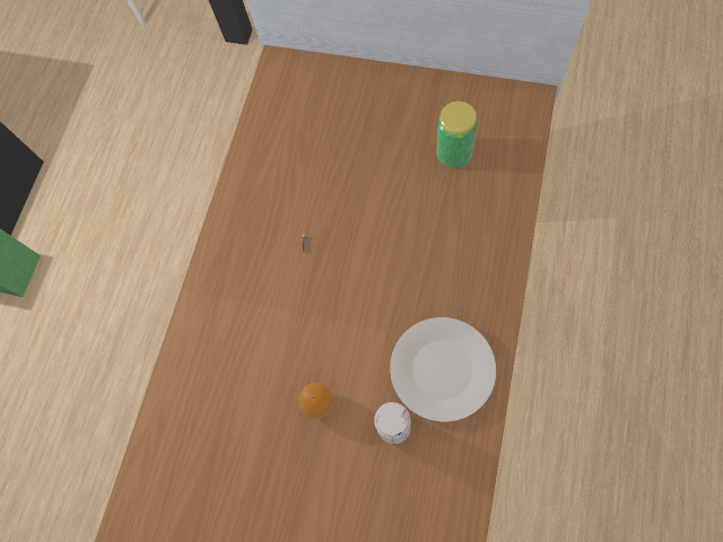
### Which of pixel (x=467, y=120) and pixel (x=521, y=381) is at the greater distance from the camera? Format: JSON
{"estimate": "pixel (x=521, y=381)"}

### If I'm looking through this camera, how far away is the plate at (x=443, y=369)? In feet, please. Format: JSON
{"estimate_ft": 4.3}

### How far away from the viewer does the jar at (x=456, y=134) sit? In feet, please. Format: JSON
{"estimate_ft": 4.4}

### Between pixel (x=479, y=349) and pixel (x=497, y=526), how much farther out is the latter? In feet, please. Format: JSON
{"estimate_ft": 2.0}

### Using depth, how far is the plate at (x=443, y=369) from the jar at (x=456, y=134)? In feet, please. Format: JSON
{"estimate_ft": 1.6}

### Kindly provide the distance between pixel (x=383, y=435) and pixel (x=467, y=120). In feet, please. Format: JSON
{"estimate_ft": 2.2}

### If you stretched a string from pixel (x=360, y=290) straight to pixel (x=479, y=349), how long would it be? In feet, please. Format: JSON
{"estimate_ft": 0.9}

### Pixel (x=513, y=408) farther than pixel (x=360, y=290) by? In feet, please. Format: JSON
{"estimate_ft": 2.2}

